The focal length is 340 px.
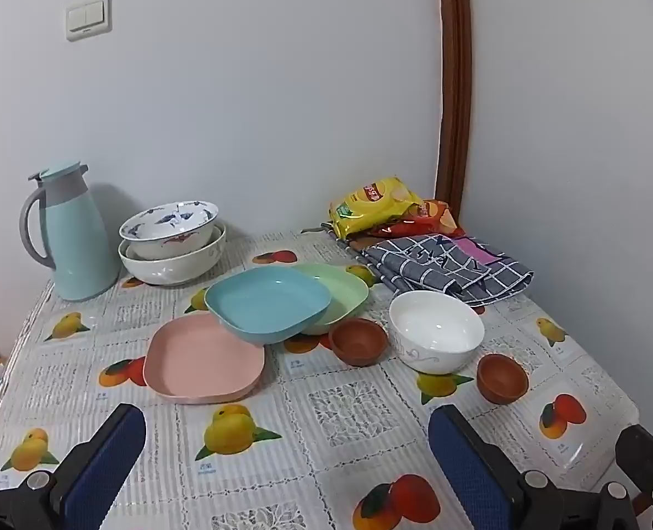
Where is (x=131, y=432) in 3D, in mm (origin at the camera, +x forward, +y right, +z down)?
(77, -56, 47)

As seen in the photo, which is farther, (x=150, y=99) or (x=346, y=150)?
(x=346, y=150)

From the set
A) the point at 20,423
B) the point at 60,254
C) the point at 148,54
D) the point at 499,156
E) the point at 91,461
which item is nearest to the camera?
the point at 91,461

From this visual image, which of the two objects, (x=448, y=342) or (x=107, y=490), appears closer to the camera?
(x=107, y=490)

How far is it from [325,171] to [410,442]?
593 mm

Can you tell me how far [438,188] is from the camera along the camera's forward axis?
878 millimetres

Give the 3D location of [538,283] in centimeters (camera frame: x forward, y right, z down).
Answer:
(65.5, 47.5, 2.4)

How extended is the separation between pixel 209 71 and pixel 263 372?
557 mm

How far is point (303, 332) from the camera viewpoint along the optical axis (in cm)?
42.6

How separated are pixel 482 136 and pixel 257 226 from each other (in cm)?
58.9

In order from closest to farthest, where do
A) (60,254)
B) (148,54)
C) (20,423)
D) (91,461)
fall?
(91,461), (20,423), (60,254), (148,54)

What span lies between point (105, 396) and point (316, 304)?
11.34 inches

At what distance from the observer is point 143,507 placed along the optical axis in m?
0.211

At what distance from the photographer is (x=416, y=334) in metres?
0.429

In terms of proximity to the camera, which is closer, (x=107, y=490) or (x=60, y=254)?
(x=107, y=490)

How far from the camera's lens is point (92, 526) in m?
0.046

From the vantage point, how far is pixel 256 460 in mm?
275

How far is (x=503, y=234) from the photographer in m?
0.740

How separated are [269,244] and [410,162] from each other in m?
0.420

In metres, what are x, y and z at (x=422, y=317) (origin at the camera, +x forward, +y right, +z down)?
(0.437, 0.128, 0.066)

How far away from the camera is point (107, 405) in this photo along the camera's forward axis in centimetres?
30.6

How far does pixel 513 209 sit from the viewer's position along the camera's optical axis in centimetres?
69.7

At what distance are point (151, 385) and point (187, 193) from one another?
43.7 centimetres
